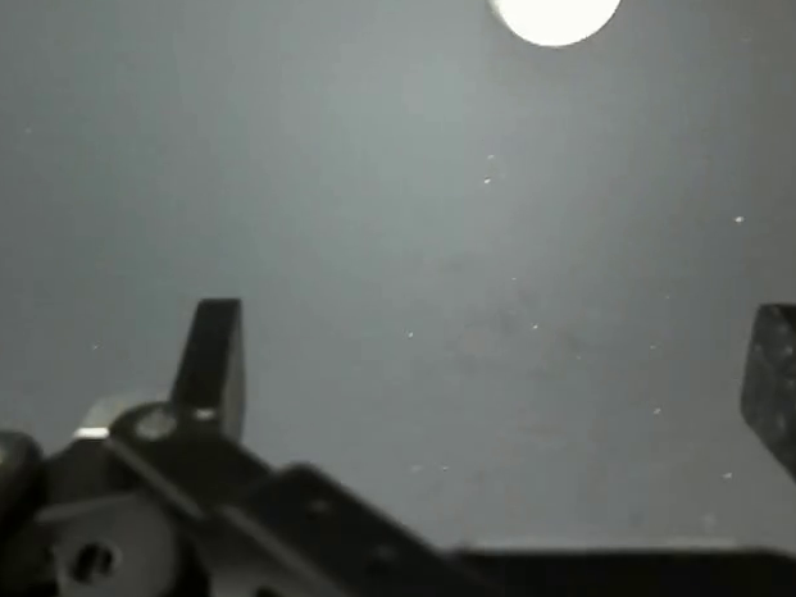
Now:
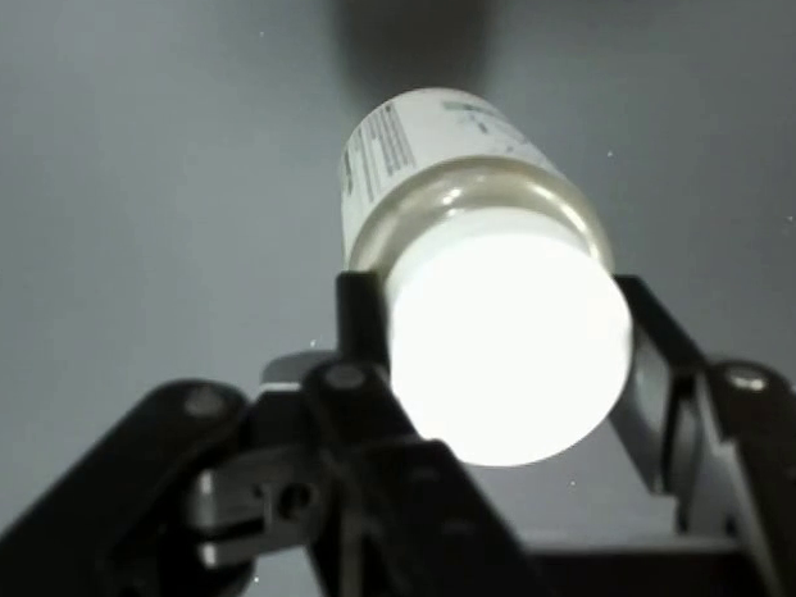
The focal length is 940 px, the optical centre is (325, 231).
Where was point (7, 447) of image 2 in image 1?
[253, 199]
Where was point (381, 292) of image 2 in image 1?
moved
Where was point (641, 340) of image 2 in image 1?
on the gripper
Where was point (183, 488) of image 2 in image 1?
on the gripper
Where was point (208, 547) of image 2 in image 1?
on the gripper
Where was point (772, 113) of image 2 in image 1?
out of view
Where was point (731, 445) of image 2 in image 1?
on the gripper
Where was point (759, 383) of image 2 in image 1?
on the gripper
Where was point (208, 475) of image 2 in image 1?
on the gripper
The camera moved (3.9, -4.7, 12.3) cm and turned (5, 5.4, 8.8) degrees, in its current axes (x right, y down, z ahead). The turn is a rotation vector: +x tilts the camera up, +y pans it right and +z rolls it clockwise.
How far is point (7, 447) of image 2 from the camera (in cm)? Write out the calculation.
Match in image 1: (253, 199)
Lens distortion: small
Corrected for the turn = (253, 199) rotated by (-5, -5.4, -8.8) degrees = (165, 299)
Disparity in x = 165 - 7 = 158 px
Pixels from centre = 165 - 325 = -160 px
Depth = (focal length · move right - pixels from centre · move ahead) / disparity = (940 · 3.9 - (-160) · 12.3) / 158 = (3666 - (-1968)) / 158 = 5634 / 158 = 35.7 cm
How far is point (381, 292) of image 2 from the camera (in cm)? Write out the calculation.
Match in image 1: it moved, so can't triangulate
Depth by eye ≈ 15.7 cm
